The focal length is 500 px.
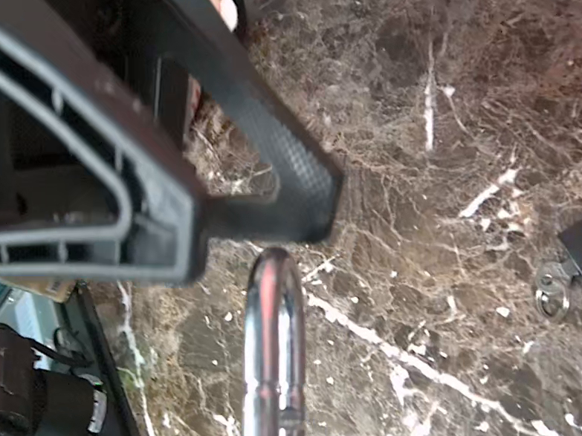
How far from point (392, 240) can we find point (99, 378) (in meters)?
0.311

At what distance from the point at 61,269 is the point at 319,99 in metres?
0.369

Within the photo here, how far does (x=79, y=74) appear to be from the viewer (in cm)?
8.0

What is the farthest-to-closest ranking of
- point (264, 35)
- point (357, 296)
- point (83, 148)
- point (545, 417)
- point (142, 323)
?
point (264, 35) → point (142, 323) → point (357, 296) → point (545, 417) → point (83, 148)

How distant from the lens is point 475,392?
0.275 m

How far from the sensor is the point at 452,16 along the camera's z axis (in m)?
0.386

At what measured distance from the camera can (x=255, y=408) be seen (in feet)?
0.256

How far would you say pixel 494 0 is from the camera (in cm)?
36.9

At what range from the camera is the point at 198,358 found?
41.1 cm

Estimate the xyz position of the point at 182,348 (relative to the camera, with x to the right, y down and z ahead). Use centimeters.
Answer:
(-9.6, 10.9, 42.6)

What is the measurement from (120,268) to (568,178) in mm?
279

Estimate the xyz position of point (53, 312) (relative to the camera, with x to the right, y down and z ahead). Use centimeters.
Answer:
(-28.8, 10.8, 57.6)

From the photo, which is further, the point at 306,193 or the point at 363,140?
the point at 363,140

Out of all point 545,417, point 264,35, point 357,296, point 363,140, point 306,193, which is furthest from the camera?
point 264,35

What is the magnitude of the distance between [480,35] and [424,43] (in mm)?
41

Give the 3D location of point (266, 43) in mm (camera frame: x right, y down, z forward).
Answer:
(-27, -159, 514)

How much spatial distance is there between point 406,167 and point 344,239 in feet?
0.207

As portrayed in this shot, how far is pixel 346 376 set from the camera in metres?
0.324

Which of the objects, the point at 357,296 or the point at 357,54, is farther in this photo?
the point at 357,54

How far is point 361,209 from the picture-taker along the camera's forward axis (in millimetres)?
368

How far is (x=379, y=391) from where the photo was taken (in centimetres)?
30.7

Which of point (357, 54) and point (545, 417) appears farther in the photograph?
point (357, 54)
